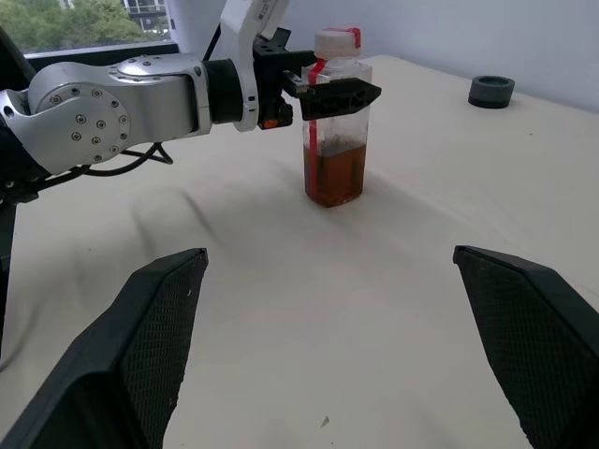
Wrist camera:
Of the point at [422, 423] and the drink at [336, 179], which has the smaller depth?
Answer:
the point at [422, 423]
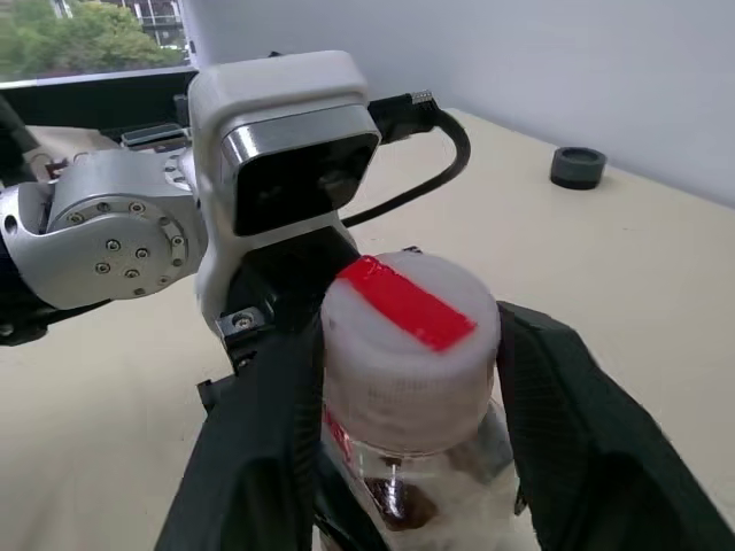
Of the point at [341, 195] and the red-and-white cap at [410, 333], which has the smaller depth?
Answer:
the red-and-white cap at [410, 333]
